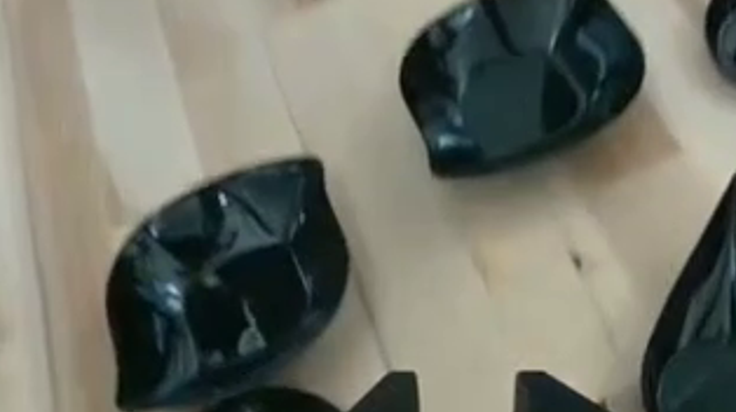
Which is nearer to us in this shot, the surface at (130, 356) or the surface at (235, 153)?

surface at (130, 356)

What distance separates the surface at (697, 181) from the surface at (223, 326) in centimeters? Digits only.

17.8

Can you tell how far the surface at (200, 401) is from the camera in centimeters? Digits only.

25.2

